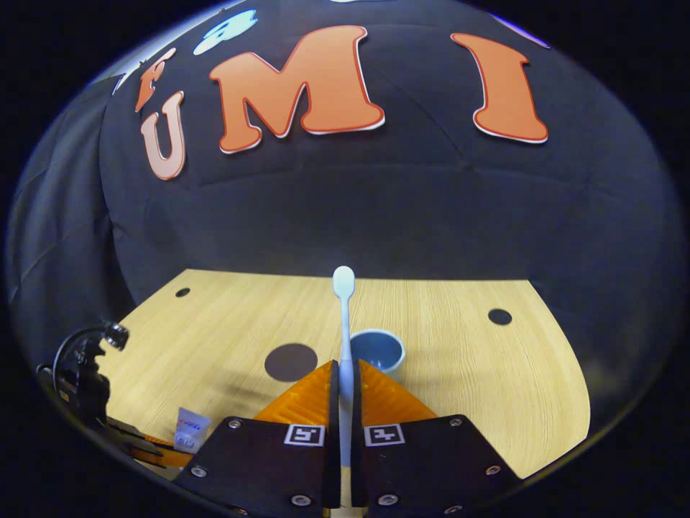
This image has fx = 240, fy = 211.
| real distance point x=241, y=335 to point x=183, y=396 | 19.8 cm |
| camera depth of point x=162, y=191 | 52.6 cm |
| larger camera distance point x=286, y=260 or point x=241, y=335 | Point x=286, y=260 |
